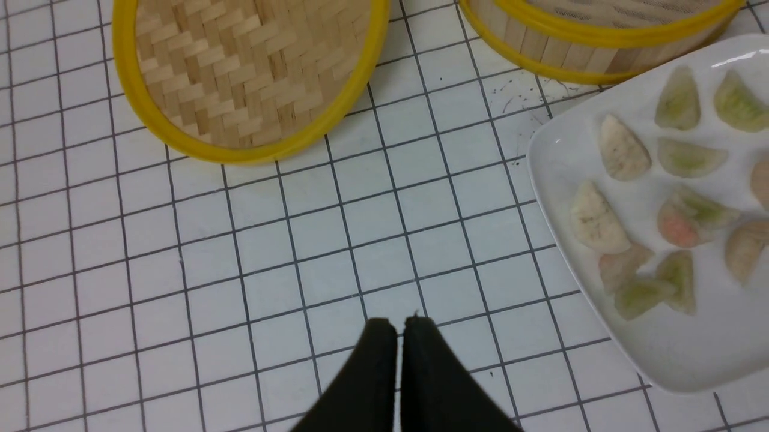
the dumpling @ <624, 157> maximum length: 5.0 cm.
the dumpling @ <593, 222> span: 5.1 cm.
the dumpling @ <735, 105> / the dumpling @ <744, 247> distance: 11.5 cm.
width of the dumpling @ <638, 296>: 2.4 cm.
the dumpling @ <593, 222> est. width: 3.3 cm.
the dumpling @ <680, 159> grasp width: 2.6 cm.
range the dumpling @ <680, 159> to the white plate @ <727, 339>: 13.9 cm.
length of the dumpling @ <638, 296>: 4.2 cm.
